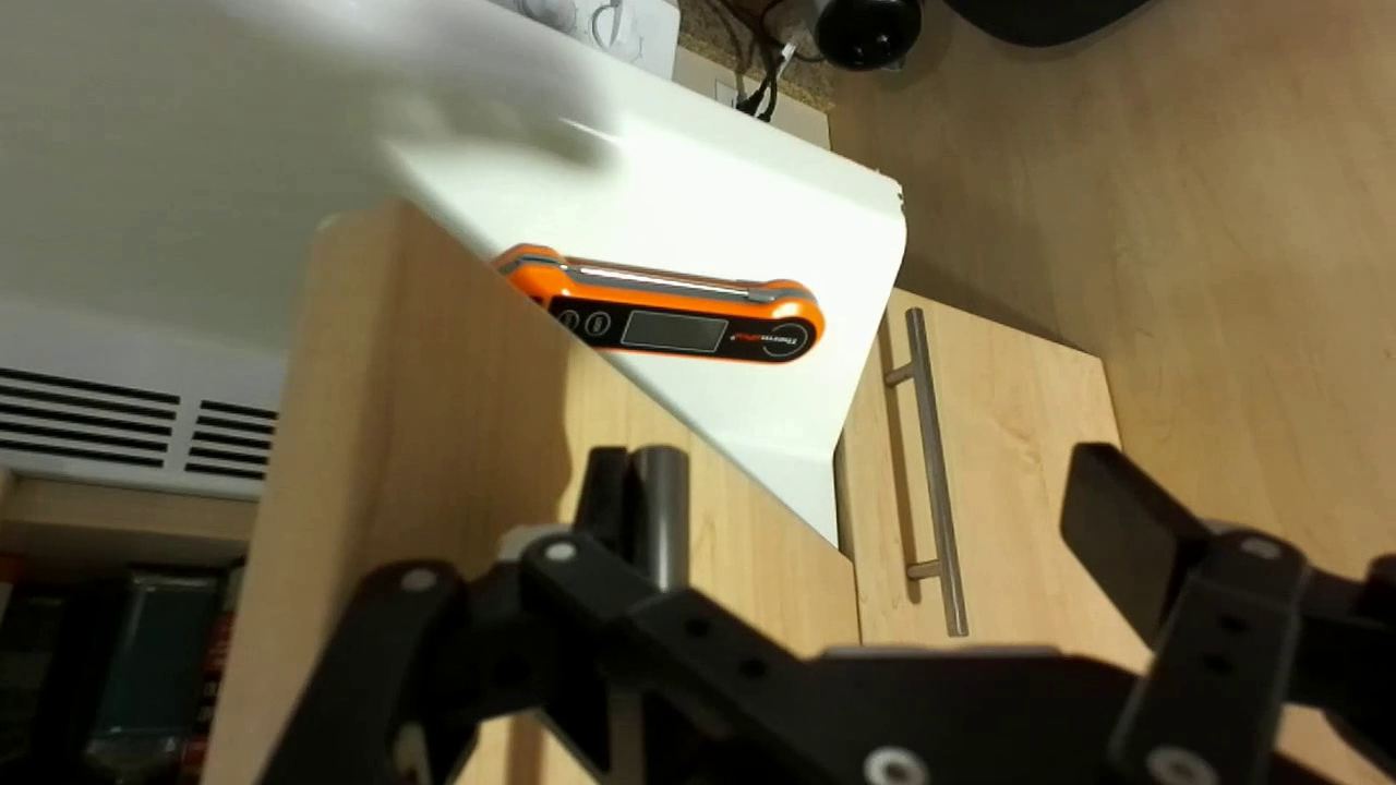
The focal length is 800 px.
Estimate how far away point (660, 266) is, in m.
0.354
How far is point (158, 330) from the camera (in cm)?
32.4
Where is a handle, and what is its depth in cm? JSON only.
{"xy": [942, 568], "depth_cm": 46.5}
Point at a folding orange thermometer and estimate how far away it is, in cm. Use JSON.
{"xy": [633, 309], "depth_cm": 34.3}
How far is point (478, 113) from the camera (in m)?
0.286
